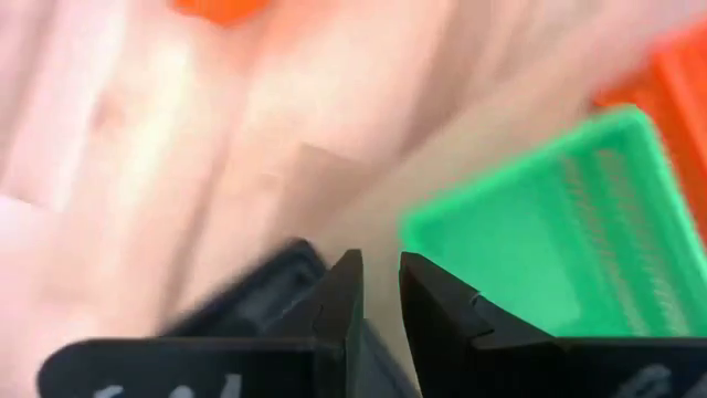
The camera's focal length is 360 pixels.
Are the gripper fingertips closer than 0.3 meters to the orange basket at <666, 90>? Reply YES or NO.

YES

Estimate the left/right move needed to align the gripper with the green basket at <563, 233>. Answer in meters.

0.116 meters to the right

